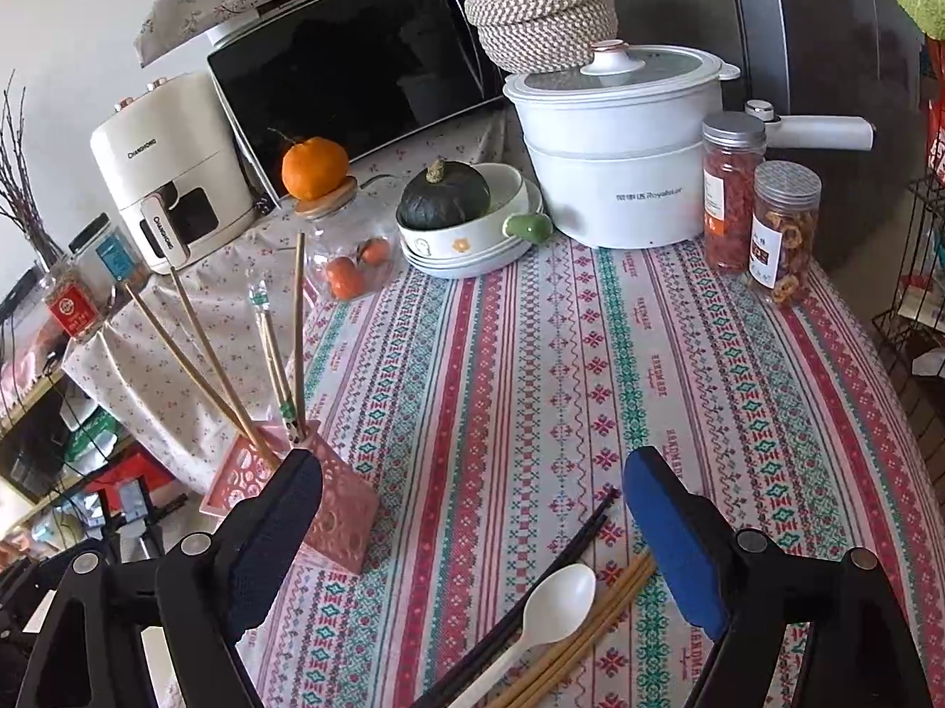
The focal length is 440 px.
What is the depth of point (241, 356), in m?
0.692
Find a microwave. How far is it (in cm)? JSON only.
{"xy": [359, 78], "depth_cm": 50.9}
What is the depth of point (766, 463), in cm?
24.0
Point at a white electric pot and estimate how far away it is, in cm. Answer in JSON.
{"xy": [615, 170], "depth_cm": 35.9}
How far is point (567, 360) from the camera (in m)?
0.364
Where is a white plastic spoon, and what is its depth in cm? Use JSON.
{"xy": [530, 625], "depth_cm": 21.4}
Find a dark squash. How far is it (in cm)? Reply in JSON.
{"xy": [451, 206], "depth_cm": 43.8}
